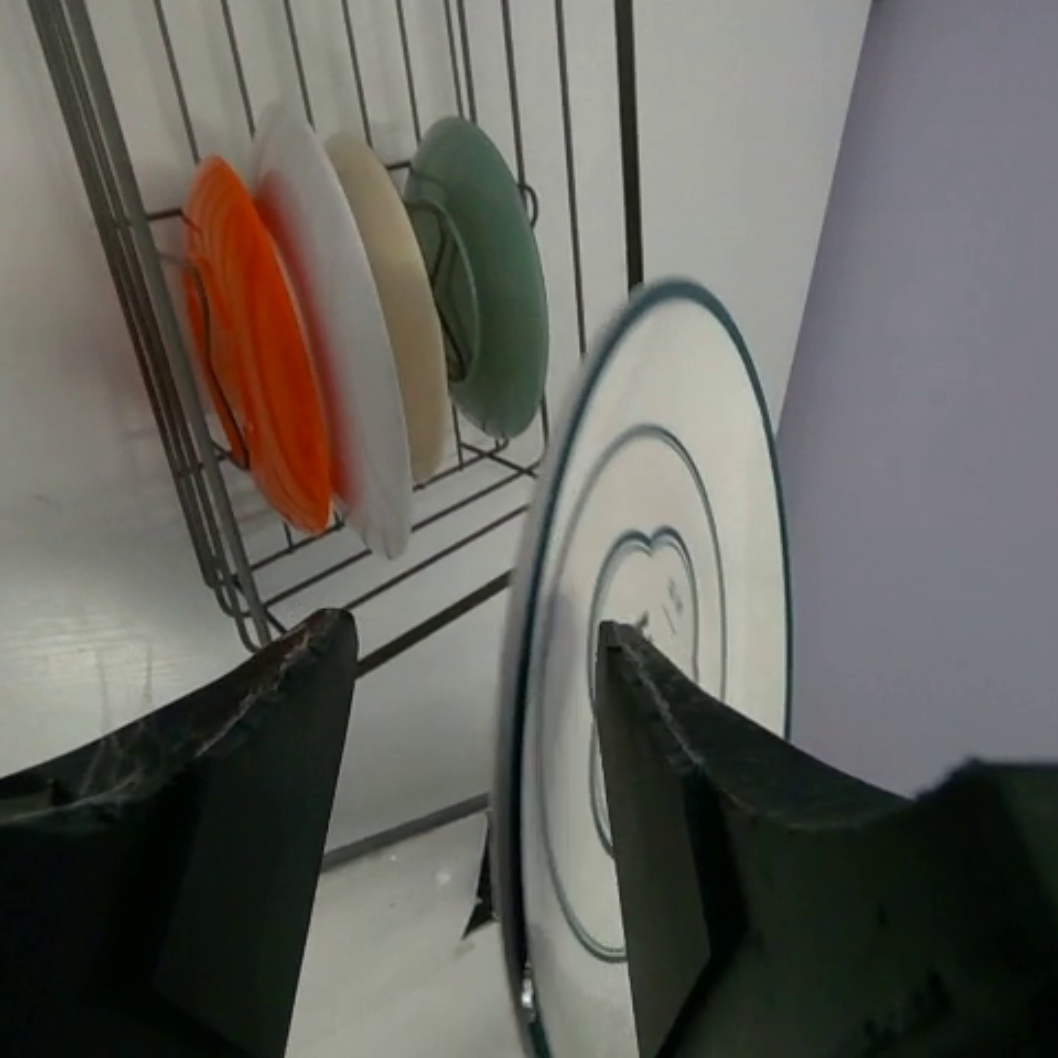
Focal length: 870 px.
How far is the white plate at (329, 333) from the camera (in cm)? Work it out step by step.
Actual span ≈ 16.3 cm
Edge pixels: (278, 105), (399, 554)
Span in pixels = sqrt((399 - 278)^2 + (554 - 105)^2) = 465 px
Distance from the camera = focal length * actual span / span in pixels = 870 * 16.3 / 465 = 30.5 cm
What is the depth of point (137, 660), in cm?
42.4
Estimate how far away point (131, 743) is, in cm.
8.9
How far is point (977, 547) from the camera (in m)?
0.754
